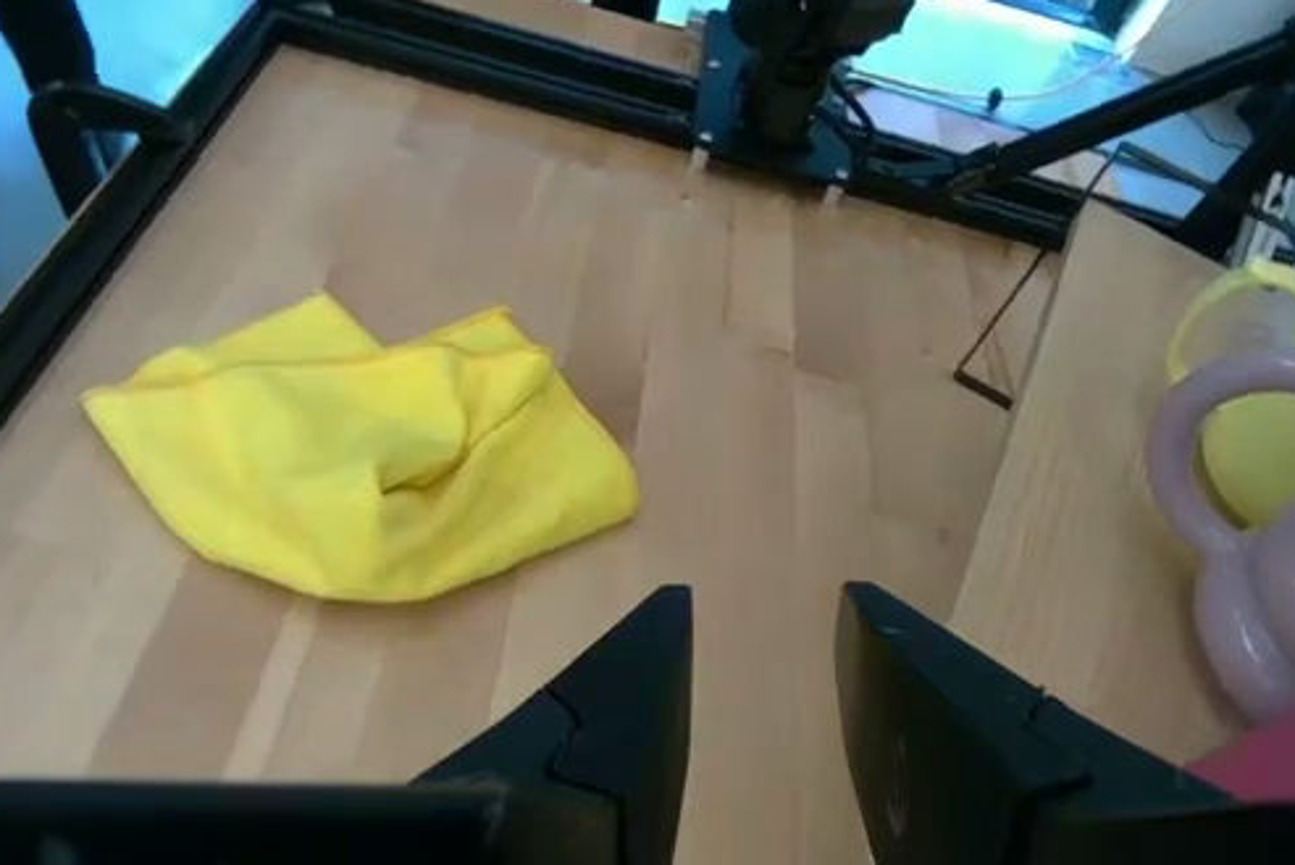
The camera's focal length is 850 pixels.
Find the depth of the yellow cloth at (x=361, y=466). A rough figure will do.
about 36 cm

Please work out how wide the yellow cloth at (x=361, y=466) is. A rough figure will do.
about 20 cm

